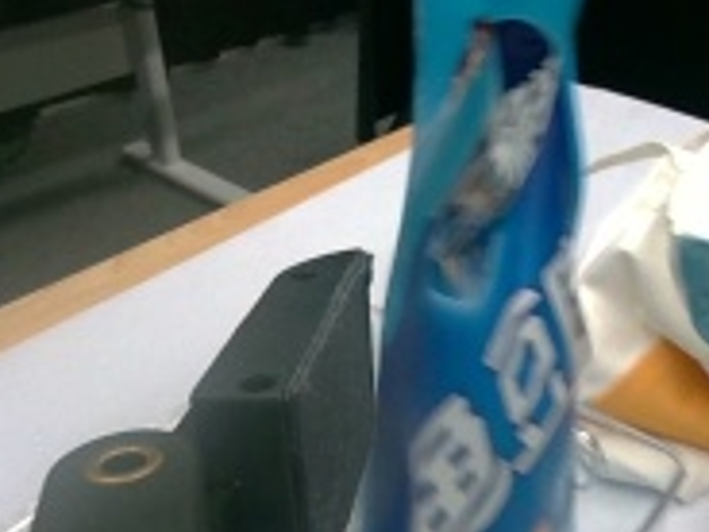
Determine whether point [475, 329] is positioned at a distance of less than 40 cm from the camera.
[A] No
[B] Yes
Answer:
B
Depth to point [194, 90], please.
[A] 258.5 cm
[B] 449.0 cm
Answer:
A
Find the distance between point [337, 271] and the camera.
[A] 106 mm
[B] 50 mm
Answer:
A
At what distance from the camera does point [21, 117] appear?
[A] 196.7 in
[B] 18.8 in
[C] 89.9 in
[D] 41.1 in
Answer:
C
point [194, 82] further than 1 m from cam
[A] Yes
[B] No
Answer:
A
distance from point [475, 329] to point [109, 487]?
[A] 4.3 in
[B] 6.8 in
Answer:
A
